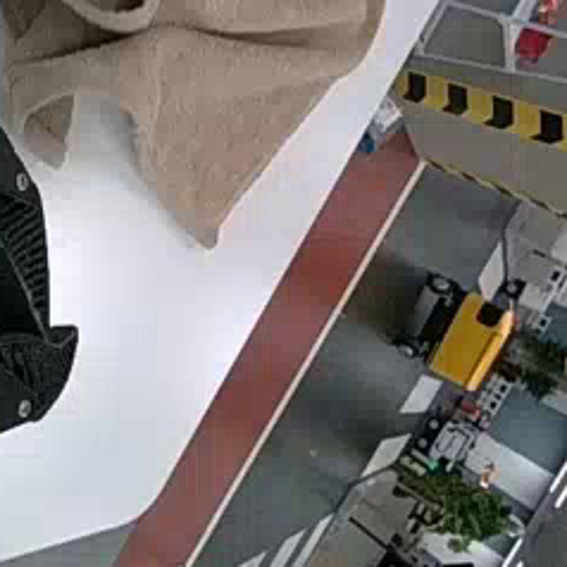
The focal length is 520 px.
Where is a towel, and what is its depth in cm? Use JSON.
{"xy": [215, 67], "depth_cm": 36.1}
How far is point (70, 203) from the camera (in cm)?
32.7
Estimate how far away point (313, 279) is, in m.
2.648
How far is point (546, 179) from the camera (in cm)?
230.1
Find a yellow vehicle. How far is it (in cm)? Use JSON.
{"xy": [458, 327], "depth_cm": 426.0}
